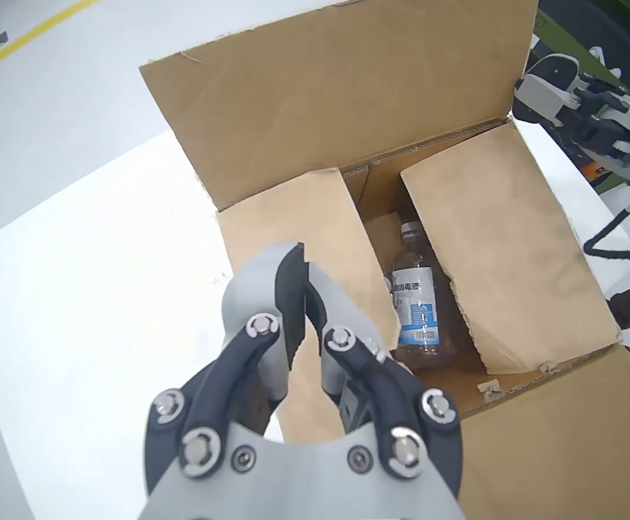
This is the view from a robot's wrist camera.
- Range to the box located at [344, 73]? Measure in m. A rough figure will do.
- Depth: 0.20 m.
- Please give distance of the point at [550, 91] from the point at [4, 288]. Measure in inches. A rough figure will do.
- Around 30 in, point to point.
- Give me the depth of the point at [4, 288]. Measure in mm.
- Roughly 400 mm from the viewpoint.
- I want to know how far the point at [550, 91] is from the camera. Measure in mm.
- It's 225 mm away.
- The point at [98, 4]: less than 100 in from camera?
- Yes
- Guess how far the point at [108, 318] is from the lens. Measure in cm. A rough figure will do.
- Its depth is about 39 cm.
